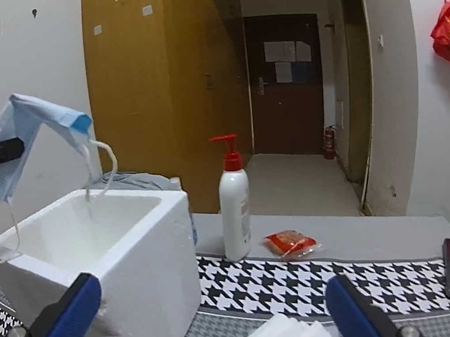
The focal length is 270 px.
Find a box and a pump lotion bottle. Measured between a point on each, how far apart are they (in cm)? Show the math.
Box: pixel (124, 264), depth: about 18.9 cm
Pump lotion bottle: pixel (234, 206), depth: about 39.8 cm
Offset in the image plane: about 10.4 cm
Depth offset = 39.8 - 18.9 = 20.9 cm
Total distance = sqrt(offset in the image plane^2 + depth offset^2) = sqrt(10.4^2 + 20.9^2) = 23.3 cm
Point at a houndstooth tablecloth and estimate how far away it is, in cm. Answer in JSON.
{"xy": [256, 286], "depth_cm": 37.3}
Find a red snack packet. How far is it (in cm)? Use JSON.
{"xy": [290, 242], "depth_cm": 42.5}
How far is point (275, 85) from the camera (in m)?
3.494
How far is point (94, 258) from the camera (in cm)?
36.4
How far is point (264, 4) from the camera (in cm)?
304.5
